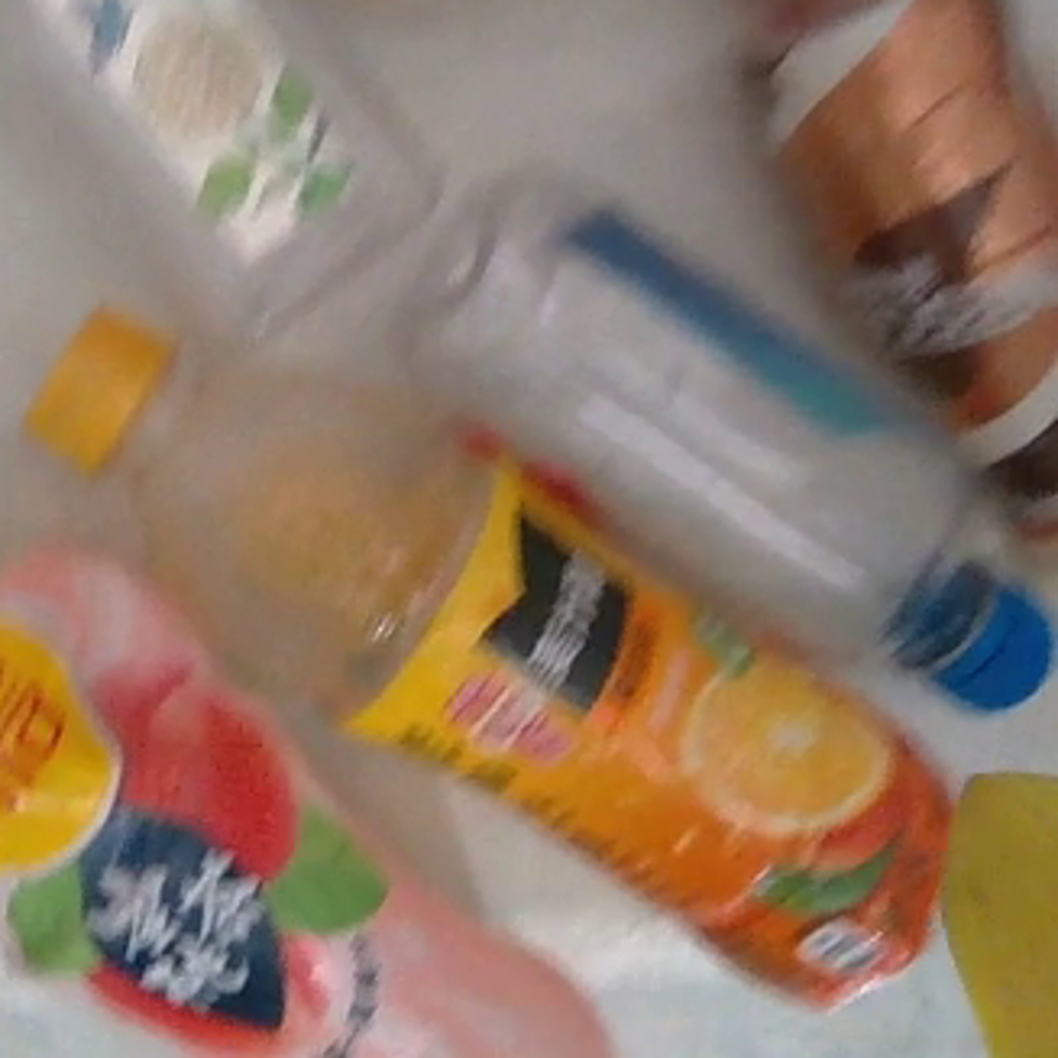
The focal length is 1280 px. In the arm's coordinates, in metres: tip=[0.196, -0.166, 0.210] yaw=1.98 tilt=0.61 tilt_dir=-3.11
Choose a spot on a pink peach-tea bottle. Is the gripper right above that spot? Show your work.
Pink peach-tea bottle: pixel (59, 771)
Spot straight below the gripper: (170, 642)
Gap right in the image ≈ -0.019 m
Gap up in the image ≈ -0.019 m
Image right, in the arm's axes = (cos(yaw), sin(yaw)) = (cos(1.98), sin(1.98)) = (-0.398, 0.917)
Image up, in the arm's axes = (-sin(yaw), cos(yaw)) = (-0.917, -0.398)
Move = gap right * image right + gap up * image up = -0.019 * (-0.398, 0.917) + (-0.019) * (-0.917, -0.398) = (0.025, -0.010) m
Goal = tip + move = (0.196, -0.166) + (0.025, -0.010) = (0.221, -0.176) m
Length of the move = sqrt(0.025^2 + (-0.010)^2) = 0.027 m
Lined up (within 0.02 m)? 0.027 >= 0.02, so no
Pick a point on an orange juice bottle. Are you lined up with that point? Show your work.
Orange juice bottle: pixel (396, 584)
Spot straight below the gripper: (170, 642)
Gap right in the image ≈ 0.040 m
Gap up in the image ≈ 0.009 m
Image right, in the arm's axes = (cos(yaw), sin(yaw)) = (cos(1.98), sin(1.98)) = (-0.398, 0.917)
Image up, in the arm's axes = (-sin(yaw), cos(yaw)) = (-0.917, -0.398)
Move = gap right * image right + gap up * image up = 0.040 * (-0.398, 0.917) + 0.009 * (-0.917, -0.398) = (-0.024, 0.033) m
Goal = tip + move = (0.196, -0.166) + (-0.024, 0.033) = (0.172, -0.133) m
Length of the move = sqrt((-0.024)^2 + 0.033^2) = 0.041 m
Lined up (within 0.02 m)? 0.041 >= 0.02, so no
